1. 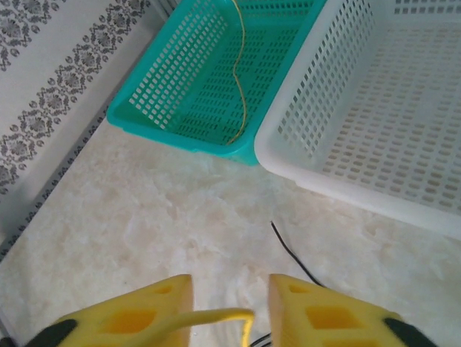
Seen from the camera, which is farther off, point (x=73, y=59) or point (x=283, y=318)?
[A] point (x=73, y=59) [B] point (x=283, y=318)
[A] point (x=73, y=59)
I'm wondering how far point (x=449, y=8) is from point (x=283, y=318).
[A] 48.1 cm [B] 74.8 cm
[A] 48.1 cm
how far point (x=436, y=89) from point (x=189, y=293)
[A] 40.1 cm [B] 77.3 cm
[A] 40.1 cm
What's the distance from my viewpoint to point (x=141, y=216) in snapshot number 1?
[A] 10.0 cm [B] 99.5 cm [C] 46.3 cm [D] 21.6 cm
[C] 46.3 cm
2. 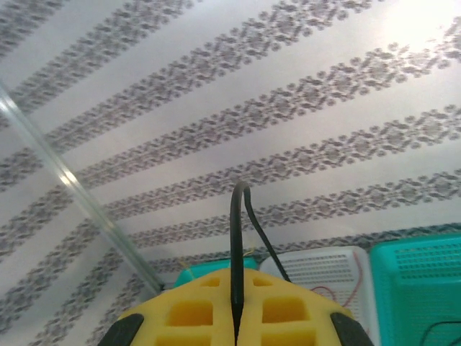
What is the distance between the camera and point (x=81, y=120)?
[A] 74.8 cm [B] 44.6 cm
[A] 74.8 cm
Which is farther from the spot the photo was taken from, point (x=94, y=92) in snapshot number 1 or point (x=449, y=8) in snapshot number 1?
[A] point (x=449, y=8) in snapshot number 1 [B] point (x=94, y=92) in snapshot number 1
[B] point (x=94, y=92) in snapshot number 1
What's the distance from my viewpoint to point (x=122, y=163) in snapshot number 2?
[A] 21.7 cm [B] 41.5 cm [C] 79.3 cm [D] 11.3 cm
[C] 79.3 cm
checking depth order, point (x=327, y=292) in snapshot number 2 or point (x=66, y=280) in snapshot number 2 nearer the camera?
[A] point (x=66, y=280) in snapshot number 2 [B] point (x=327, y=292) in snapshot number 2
[B] point (x=327, y=292) in snapshot number 2
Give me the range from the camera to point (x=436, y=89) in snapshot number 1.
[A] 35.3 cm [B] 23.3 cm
[A] 35.3 cm
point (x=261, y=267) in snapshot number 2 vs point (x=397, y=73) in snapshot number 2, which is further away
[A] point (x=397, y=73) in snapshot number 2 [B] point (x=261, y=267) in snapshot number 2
[B] point (x=261, y=267) in snapshot number 2
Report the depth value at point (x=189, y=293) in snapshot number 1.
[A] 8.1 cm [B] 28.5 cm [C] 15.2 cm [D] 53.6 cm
[A] 8.1 cm
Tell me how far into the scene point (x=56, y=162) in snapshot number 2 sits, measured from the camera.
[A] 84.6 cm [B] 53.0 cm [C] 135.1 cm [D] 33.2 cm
[A] 84.6 cm
